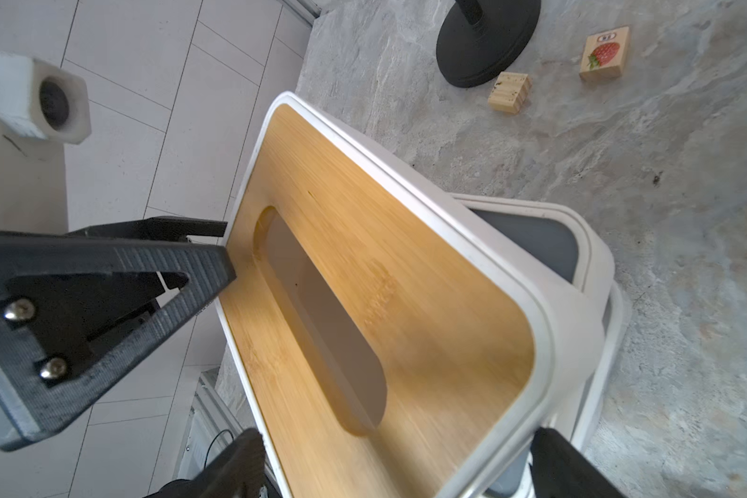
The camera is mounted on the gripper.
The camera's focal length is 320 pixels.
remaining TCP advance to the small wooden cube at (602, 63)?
23.8 cm
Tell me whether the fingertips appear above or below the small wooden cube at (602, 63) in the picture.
below
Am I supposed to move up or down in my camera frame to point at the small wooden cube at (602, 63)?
up
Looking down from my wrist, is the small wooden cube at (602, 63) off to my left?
no
